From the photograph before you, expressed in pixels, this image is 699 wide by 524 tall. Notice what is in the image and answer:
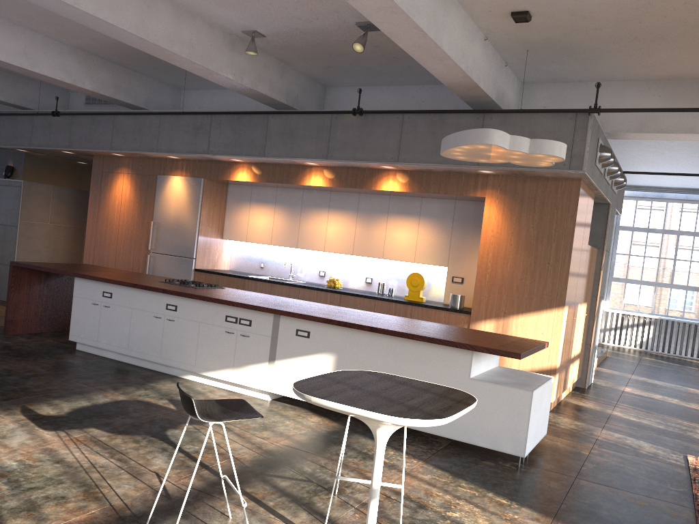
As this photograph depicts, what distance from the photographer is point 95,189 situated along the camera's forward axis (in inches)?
409

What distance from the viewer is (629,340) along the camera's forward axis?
1479 centimetres

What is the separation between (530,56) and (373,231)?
3125 millimetres

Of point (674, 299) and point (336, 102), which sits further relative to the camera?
point (674, 299)

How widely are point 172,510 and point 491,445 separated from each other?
2.64 metres

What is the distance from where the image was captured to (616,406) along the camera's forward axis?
25.6ft

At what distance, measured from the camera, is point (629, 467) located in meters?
5.34

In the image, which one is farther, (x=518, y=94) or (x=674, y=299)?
(x=674, y=299)

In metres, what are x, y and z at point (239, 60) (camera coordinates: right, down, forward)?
(-1.63, -2.58, 7.25)

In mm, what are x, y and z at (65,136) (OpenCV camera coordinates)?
(-5140, -2306, 10016)

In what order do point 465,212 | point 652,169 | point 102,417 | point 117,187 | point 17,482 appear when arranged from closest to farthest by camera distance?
1. point 17,482
2. point 102,417
3. point 465,212
4. point 117,187
5. point 652,169

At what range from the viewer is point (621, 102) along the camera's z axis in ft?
23.4

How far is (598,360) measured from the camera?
11.4 metres

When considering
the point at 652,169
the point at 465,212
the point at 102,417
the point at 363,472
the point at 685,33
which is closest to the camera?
the point at 363,472

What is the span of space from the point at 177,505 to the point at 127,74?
768 cm

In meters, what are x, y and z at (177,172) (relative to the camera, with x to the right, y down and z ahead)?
(-3.13, -1.62, 9.53)

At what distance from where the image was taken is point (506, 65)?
23.0ft

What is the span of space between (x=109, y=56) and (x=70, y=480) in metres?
6.88

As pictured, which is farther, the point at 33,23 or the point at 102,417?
the point at 33,23

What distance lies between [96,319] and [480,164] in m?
4.87

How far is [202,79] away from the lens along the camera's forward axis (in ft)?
30.8

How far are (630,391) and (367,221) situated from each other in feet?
15.4

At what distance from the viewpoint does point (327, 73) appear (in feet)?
27.0
